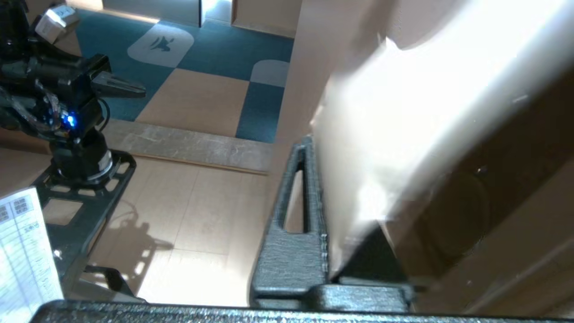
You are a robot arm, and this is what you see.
(1) Estimate the camera's range to point (19,255).
Solution: 12.5 inches
(2) Measure the straight-line distance from point (515,146) to point (181,62).
Solution: 89.3 inches
(3) Guess how far point (213,21) is from the lens.
Solution: 109.4 inches
(4) depth check: point (97,35) vs point (528,146), which is farther
Solution: point (97,35)
(5) Using depth, how far is point (191,255) from point (97,35)?
Solution: 82.5 inches
(6) How much distance separates the camera from point (515,146)?
Solution: 3.8 inches
(7) Is it point (191,255) or point (181,62) that's farther from the camera?
Solution: point (181,62)
